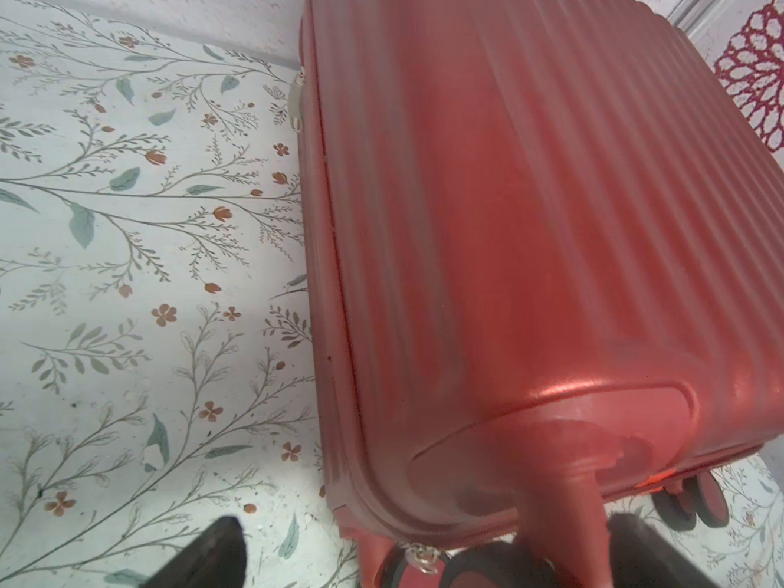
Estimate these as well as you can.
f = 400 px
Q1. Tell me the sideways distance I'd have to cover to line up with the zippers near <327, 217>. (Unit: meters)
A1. 0.061 meters to the left to line up with the zippers near <327, 217>.

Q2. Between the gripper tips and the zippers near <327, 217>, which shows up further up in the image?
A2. In the image, the zippers near <327, 217> appears further up.

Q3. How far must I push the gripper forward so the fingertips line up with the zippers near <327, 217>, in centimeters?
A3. Something like 15.5 centimeters.

